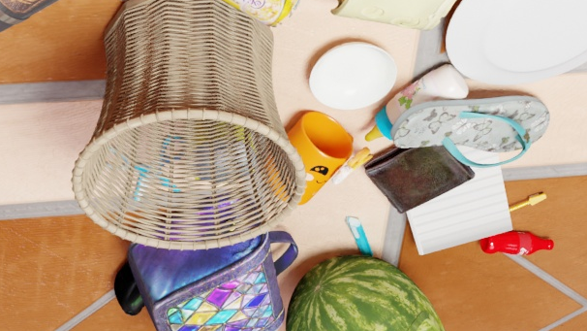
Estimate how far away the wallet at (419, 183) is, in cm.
119.1
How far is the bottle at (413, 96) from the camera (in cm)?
110.2
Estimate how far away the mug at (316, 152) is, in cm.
113.2
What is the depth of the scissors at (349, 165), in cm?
113.5
